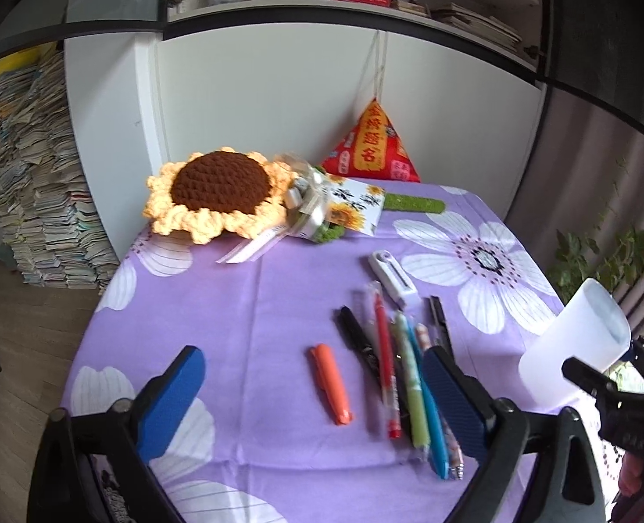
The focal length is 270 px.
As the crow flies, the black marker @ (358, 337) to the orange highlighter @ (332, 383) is 1.9 inches.
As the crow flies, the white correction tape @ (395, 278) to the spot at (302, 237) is 4.7 inches.
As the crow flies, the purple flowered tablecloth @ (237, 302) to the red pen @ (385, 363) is 5.6 inches.
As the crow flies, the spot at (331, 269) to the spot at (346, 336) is 3.2 inches.
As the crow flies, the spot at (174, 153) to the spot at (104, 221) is 11.6 inches.
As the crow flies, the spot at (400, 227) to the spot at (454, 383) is 11.3 inches.
